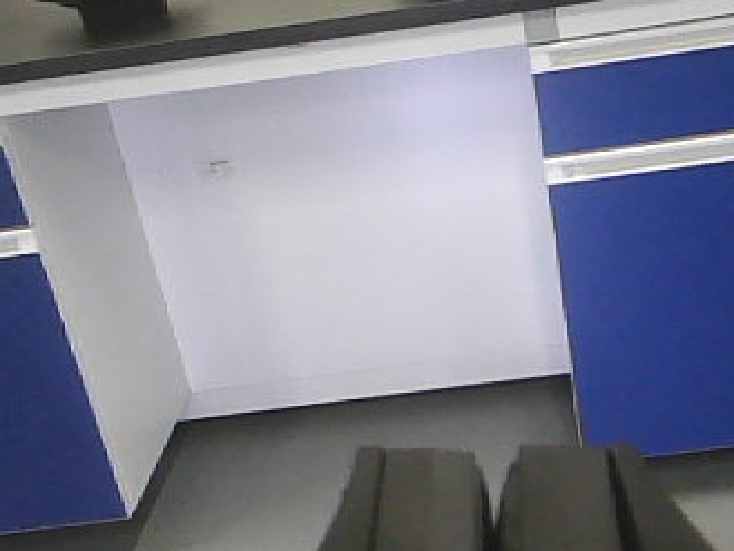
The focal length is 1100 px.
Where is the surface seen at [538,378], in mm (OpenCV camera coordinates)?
(302, 183, 1917)

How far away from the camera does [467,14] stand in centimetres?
127.1

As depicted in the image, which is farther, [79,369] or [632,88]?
[79,369]

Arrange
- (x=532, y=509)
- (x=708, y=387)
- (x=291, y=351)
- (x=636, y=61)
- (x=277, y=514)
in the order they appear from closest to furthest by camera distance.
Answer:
(x=532, y=509) < (x=636, y=61) < (x=708, y=387) < (x=277, y=514) < (x=291, y=351)

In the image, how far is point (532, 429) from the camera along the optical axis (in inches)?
70.42

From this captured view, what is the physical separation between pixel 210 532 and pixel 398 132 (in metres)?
0.676

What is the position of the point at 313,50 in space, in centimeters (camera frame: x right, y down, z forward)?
(-6.2, -26.7, 131.8)

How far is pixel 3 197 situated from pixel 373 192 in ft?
1.870

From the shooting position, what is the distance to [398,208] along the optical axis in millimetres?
1795

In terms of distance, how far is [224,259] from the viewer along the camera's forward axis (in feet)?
6.118

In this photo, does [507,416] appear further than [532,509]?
Yes

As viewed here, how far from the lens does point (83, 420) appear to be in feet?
5.256

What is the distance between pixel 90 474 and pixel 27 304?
0.898ft

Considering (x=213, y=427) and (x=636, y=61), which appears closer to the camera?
(x=636, y=61)

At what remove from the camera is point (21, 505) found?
1670 millimetres

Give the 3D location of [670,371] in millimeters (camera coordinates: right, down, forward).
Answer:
(411, 133, 1463)

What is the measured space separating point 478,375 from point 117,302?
0.611m

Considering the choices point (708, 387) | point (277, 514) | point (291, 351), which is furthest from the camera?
point (291, 351)

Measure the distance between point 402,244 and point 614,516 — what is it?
1.723m

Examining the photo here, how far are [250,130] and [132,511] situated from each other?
2.073 ft

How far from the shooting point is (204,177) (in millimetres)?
1806

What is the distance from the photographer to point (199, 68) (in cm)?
134.4

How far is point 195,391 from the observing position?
1979 mm
